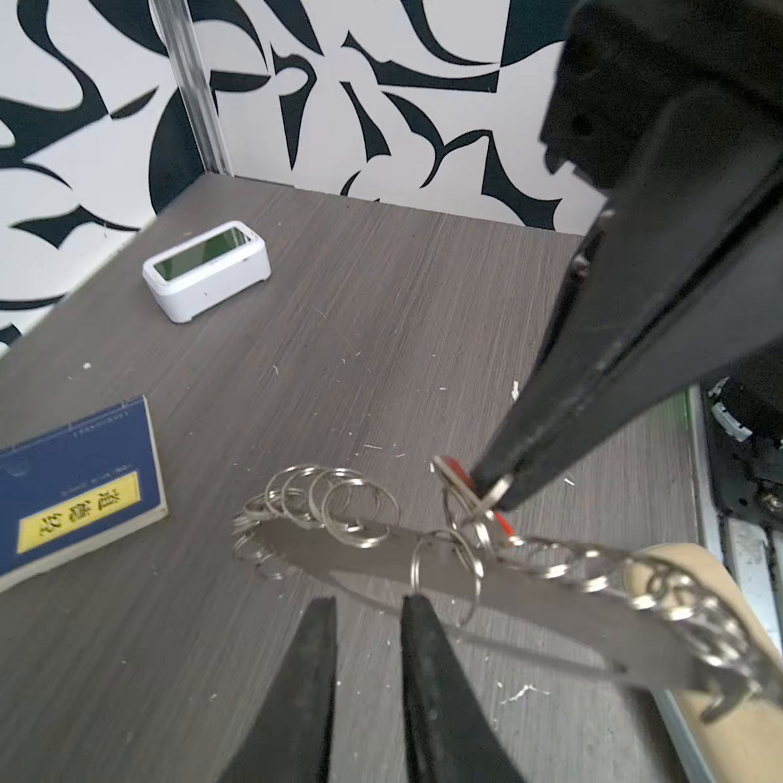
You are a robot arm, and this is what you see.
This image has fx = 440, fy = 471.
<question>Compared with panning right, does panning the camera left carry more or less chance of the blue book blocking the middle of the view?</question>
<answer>more</answer>
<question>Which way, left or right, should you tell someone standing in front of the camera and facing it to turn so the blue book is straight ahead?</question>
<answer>right</answer>
